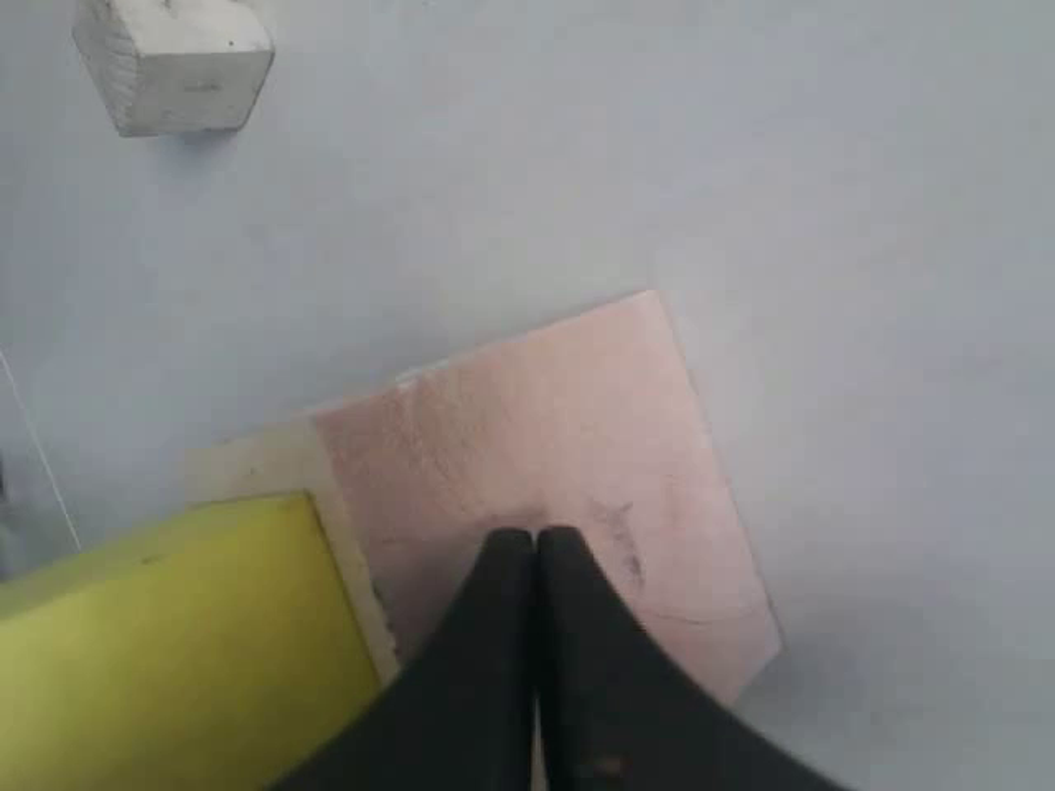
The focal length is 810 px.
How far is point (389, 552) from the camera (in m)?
0.12
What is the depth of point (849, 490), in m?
0.15
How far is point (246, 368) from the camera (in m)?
0.33
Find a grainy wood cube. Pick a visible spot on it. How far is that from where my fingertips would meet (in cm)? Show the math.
Where the fingertips would meet: pixel (536, 591), depth ≈ 12.0 cm
Grainy wood cube: pixel (177, 66), depth ≈ 23.1 cm
Ahead = object depth − fingertip depth = 23.1 − 12.0 = 11.1 cm
Right of the fingertips ≈ -10.0 cm
Down from the fingertips ≈ -11.7 cm
Straight-line distance = √(ahead² + right² + down²) = √(11.1² + (-10.0)² + (-11.7)²) = 19.0 cm
